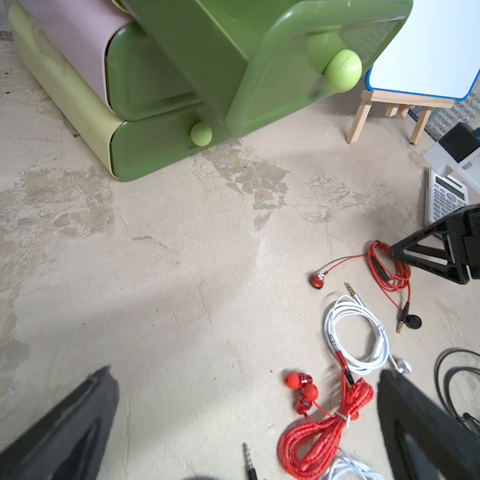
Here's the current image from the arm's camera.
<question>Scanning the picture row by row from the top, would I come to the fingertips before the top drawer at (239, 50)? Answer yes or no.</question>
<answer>No</answer>
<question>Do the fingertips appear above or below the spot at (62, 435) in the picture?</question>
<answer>Above</answer>
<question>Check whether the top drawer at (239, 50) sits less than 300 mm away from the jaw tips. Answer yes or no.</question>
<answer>Yes</answer>
